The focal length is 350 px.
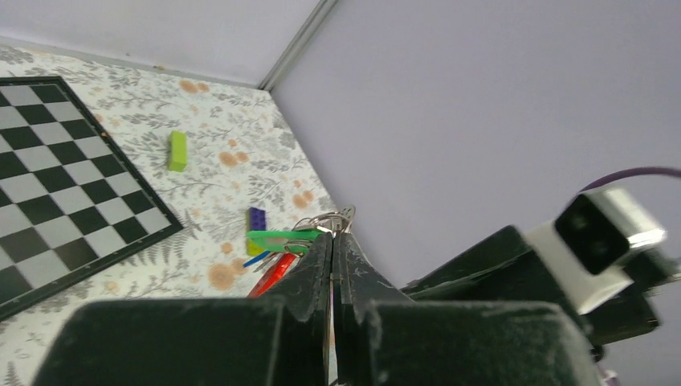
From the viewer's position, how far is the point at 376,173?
816mm

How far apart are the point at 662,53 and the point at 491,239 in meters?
0.53

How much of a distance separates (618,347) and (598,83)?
0.44 metres

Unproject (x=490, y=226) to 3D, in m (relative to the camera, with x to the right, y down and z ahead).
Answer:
(0.292, 0.058, 0.680)

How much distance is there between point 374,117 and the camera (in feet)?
2.63

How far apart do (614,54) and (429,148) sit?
1.106 feet

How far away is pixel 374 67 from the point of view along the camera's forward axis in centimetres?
78.9

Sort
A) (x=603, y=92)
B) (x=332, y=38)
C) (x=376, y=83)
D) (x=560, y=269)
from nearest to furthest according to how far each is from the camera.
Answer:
(x=560, y=269) < (x=603, y=92) < (x=376, y=83) < (x=332, y=38)

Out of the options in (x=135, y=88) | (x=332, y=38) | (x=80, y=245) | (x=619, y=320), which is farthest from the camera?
(x=332, y=38)

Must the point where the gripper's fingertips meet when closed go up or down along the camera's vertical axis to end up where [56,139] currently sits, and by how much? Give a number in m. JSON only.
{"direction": "up", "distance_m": 0.099}

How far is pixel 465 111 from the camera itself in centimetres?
68.4

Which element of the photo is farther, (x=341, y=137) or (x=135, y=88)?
(x=341, y=137)

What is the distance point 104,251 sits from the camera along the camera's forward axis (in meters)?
0.44

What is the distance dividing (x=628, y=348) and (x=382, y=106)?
63.7 cm

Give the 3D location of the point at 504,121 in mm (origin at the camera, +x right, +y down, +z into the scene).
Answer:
(305, -140, 645)

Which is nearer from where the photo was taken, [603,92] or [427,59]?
[603,92]

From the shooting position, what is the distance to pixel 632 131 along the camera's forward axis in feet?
1.76

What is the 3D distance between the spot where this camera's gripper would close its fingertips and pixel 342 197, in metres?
0.73

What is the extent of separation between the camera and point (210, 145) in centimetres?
70.2

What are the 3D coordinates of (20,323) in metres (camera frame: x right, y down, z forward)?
(-0.345, 0.136, 0.367)

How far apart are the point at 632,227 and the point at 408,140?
0.59 m

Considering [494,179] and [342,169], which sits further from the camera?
[342,169]

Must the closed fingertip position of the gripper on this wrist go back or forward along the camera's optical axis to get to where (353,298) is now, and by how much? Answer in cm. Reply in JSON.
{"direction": "back", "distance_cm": 7.1}

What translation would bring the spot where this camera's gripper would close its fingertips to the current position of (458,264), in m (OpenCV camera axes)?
(0.076, 0.025, 0.070)

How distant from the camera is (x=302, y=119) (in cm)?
93.1

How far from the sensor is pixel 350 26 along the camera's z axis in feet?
2.67

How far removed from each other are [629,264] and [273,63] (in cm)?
90.7
